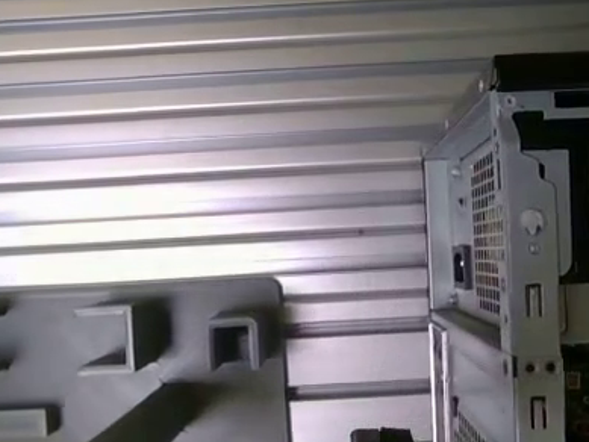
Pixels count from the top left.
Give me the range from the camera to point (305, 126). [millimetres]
376mm
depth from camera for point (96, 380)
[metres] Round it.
0.37m
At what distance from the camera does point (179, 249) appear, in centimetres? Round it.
38cm
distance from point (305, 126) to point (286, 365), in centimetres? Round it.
15cm
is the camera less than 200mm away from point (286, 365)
nope
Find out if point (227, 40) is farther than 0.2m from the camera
yep
